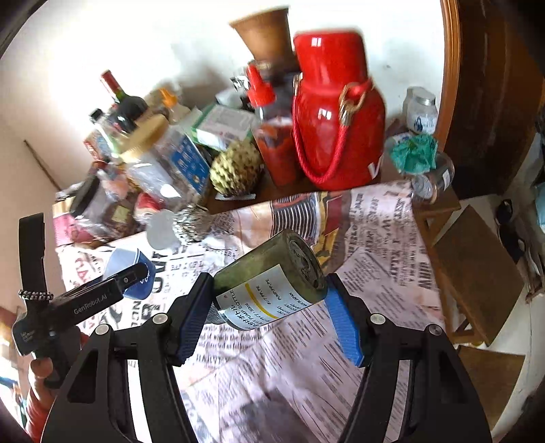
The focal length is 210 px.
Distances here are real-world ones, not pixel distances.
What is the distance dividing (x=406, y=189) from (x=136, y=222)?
43.4cm

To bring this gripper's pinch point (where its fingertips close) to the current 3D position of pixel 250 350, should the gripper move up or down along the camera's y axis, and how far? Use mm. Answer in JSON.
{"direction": "down", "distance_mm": 99}

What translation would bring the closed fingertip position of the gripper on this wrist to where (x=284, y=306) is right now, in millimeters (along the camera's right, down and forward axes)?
(8, 3, -31)

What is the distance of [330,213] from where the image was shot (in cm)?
25.3

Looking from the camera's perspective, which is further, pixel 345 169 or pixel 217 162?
pixel 217 162

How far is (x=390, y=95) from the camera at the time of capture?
41.9 centimetres

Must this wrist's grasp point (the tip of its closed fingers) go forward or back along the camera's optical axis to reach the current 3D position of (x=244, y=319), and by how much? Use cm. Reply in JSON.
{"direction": "back", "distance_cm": 2.4}

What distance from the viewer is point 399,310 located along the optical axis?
0.556 feet

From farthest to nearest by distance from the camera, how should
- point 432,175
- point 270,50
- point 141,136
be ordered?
point 432,175, point 141,136, point 270,50

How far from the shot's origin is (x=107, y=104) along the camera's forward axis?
405 millimetres

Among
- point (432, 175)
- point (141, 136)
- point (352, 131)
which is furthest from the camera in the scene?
point (432, 175)

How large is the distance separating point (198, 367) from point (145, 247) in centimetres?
22.6

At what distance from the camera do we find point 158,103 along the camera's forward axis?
0.37m

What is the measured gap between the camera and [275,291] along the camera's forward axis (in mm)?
95

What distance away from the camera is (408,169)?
1.348 ft

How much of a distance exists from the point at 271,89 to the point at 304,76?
5.4cm

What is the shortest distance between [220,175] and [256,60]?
6.65 inches

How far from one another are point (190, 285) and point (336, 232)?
202 mm

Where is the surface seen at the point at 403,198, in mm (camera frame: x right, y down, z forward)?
(160, -31, 206)

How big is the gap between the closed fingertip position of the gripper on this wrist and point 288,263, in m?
0.04

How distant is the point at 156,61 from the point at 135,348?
571 millimetres

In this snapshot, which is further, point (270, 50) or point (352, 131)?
point (270, 50)

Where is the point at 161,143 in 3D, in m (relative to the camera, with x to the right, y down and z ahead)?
(-0.142, -0.110, 0.243)

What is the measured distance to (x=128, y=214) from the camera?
344 mm

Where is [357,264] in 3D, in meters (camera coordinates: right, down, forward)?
(0.099, 0.042, 0.212)

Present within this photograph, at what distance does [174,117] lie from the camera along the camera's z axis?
35.8cm

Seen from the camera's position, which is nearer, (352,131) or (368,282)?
(352,131)
